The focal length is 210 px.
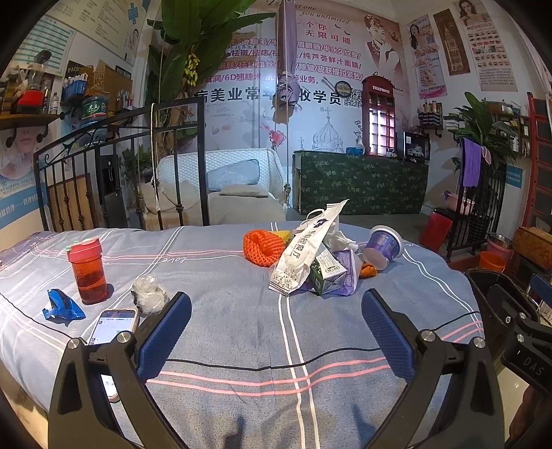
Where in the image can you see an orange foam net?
(262, 247)

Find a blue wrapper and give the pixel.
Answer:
(61, 306)

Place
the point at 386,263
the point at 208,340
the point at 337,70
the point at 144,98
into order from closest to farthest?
the point at 208,340 → the point at 386,263 → the point at 144,98 → the point at 337,70

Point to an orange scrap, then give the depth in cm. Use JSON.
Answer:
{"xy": [368, 269], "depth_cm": 39.2}

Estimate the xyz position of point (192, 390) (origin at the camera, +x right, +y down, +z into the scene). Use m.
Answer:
(-0.094, 0.174, 0.174)

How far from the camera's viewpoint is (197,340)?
247 mm

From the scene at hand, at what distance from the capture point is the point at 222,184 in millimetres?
1813

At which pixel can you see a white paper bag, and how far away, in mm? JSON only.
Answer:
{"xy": [304, 249], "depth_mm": 352}

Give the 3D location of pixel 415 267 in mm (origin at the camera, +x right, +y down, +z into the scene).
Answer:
(297, 74, 384)

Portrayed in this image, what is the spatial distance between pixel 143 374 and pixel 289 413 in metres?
0.173

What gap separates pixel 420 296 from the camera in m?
0.294

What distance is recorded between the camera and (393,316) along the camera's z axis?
78 millimetres

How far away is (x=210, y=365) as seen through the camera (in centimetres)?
21.0

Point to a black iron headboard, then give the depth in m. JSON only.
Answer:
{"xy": [203, 167], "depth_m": 0.855}

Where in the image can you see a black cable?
(258, 369)

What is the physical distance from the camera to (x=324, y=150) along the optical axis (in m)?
2.645

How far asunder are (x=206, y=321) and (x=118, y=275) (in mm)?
294

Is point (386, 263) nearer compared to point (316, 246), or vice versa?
point (316, 246)

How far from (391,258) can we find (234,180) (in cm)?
165.6

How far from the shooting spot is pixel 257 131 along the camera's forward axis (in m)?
2.475

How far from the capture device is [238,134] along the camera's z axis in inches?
96.91

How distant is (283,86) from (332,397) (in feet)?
8.469

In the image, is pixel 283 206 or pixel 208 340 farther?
pixel 283 206
